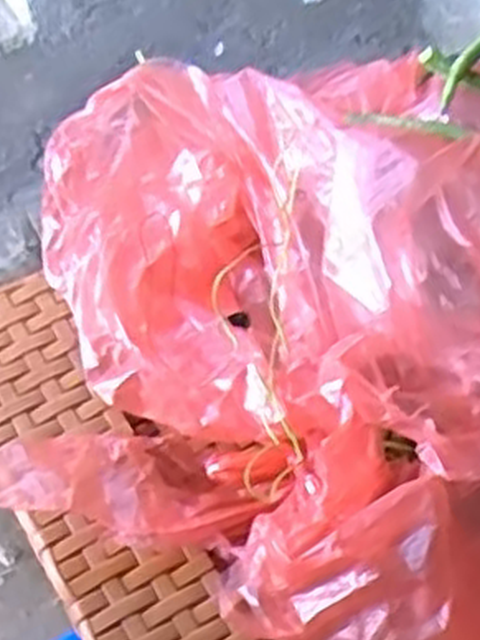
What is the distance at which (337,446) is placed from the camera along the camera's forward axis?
37.1 cm

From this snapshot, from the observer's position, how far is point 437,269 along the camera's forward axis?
40.1 centimetres

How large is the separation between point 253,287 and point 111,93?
10.8 cm

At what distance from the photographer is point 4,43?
1254mm

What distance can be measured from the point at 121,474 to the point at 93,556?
0.120 feet

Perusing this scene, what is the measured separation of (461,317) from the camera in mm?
396

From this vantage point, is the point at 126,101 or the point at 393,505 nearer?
the point at 393,505

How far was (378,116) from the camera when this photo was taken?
436 millimetres

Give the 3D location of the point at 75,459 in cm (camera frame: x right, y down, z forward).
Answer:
(-6.9, 5.9, 41.3)

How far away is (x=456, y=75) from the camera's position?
0.435 metres

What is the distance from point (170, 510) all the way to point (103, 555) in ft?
0.112

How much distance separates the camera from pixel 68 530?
16.02 inches

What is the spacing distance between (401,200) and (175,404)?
0.121 metres

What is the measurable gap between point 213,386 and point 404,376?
78mm

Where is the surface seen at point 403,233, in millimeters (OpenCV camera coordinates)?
(64, -33, 385)

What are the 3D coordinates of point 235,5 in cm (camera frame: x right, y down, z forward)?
(-0.3, -40.6, 137.8)

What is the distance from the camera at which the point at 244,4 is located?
1.383 meters

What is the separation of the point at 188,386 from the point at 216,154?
0.341 feet

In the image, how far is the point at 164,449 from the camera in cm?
42.4
